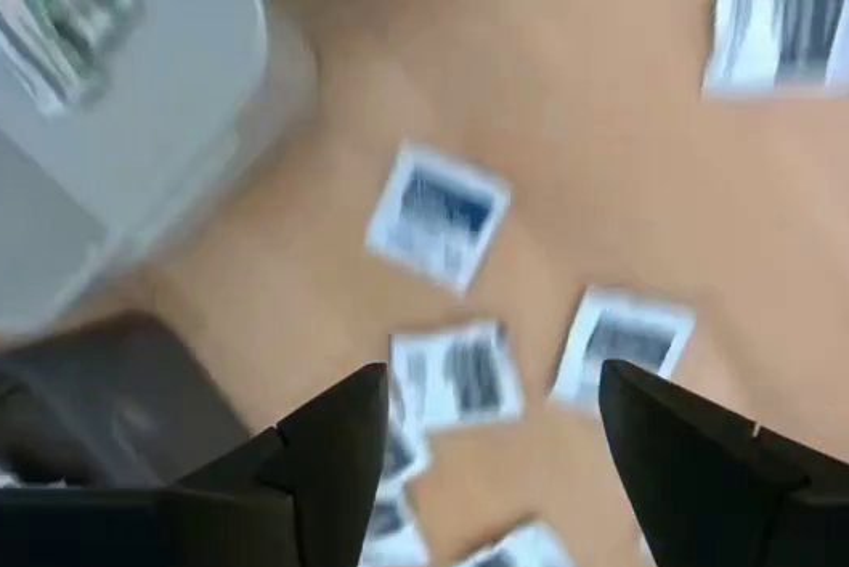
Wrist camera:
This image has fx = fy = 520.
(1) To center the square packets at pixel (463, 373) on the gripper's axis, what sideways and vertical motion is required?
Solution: 0.1 cm to the left; 6.3 cm down
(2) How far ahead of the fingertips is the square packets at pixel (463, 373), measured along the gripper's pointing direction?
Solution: 11.4 cm
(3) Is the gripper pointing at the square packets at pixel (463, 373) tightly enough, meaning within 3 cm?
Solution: No
